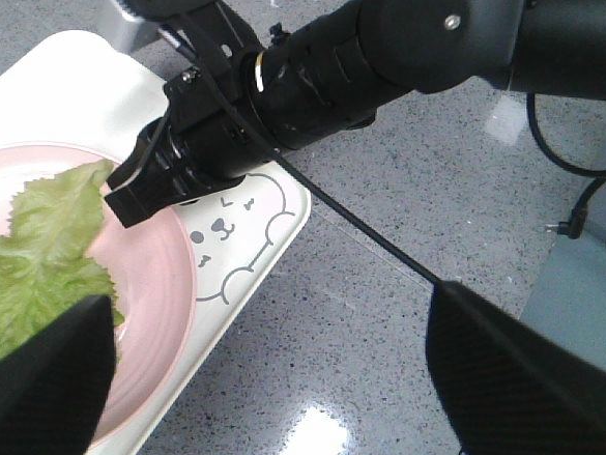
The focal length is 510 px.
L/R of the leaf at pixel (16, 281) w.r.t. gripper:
Left
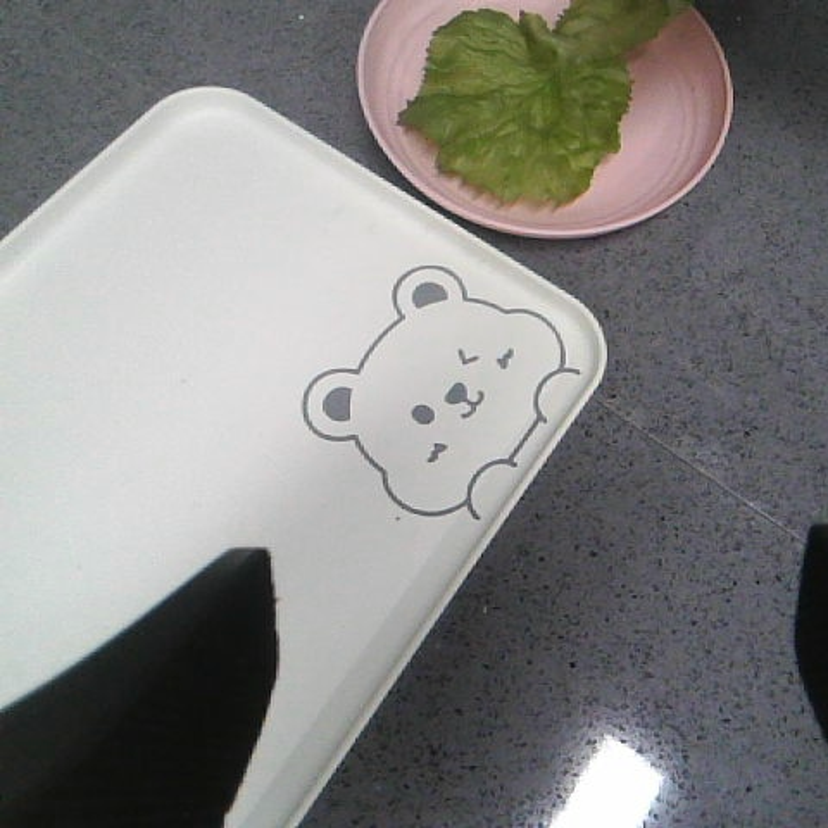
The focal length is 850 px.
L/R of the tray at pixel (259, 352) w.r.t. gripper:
Left
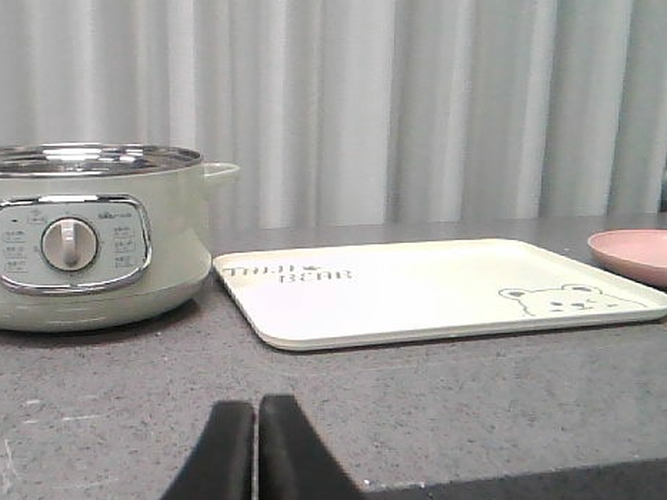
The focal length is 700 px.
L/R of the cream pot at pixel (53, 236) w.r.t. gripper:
Left
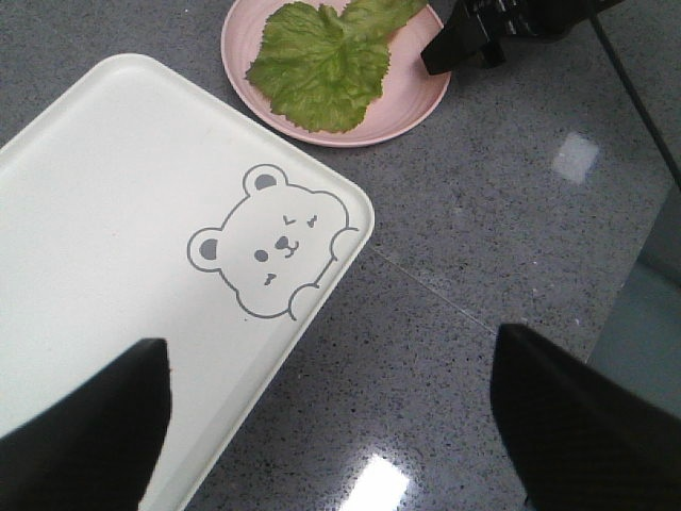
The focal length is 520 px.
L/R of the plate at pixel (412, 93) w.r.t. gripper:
Right
